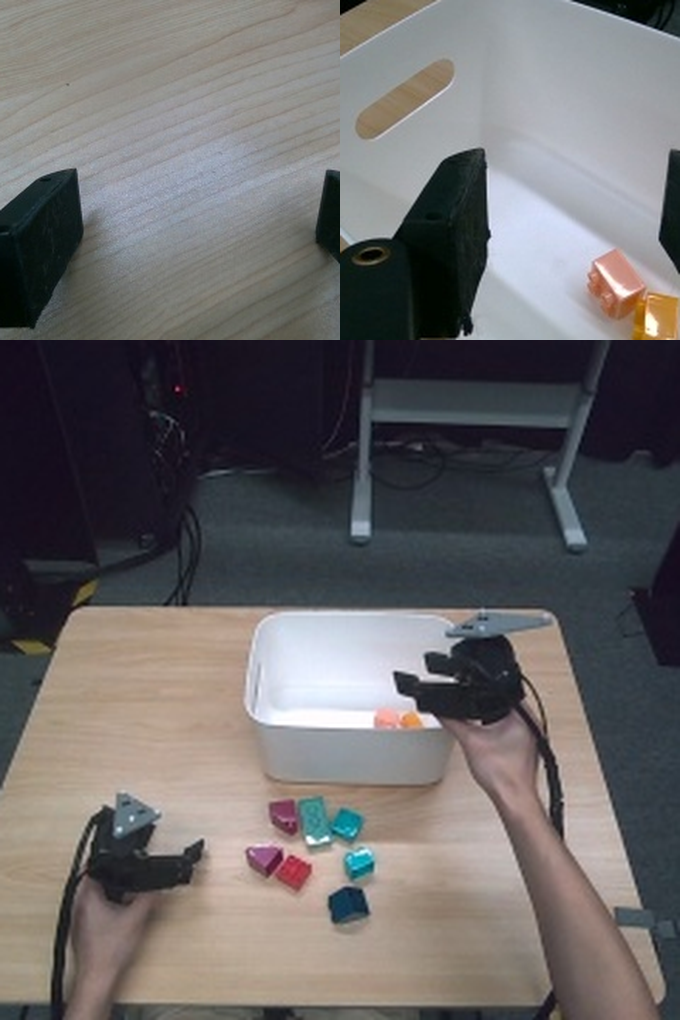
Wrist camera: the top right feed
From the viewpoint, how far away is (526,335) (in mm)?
275

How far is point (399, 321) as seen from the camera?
0.183 ft

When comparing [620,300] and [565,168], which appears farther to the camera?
[565,168]

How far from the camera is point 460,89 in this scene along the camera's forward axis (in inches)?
12.65

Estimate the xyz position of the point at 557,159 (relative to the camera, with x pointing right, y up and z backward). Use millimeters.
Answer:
(41, 9, -355)

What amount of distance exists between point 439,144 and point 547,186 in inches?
3.67

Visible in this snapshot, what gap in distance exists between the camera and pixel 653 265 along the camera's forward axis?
11.44 inches

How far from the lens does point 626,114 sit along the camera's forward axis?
274mm

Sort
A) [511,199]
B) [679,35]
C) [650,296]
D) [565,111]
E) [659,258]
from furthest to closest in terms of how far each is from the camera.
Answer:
[679,35] > [511,199] > [565,111] > [659,258] > [650,296]

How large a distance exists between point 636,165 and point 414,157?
0.536ft

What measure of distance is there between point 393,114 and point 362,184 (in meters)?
0.163

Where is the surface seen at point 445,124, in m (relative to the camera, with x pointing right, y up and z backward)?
(-0.049, 0.035, -0.328)

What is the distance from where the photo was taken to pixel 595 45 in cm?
25.7

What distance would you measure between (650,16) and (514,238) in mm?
1510

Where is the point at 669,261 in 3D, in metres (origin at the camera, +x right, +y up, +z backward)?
(0.113, -0.065, -0.289)

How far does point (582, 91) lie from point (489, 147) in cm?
10.9

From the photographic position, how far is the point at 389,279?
6.4cm

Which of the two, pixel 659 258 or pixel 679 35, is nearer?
pixel 659 258

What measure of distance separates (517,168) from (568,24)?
0.138 metres

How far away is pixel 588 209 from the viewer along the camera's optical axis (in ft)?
1.068

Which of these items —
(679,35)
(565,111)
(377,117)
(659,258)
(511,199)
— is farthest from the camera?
(679,35)

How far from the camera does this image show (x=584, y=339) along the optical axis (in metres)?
0.268

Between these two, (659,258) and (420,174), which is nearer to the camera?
(659,258)
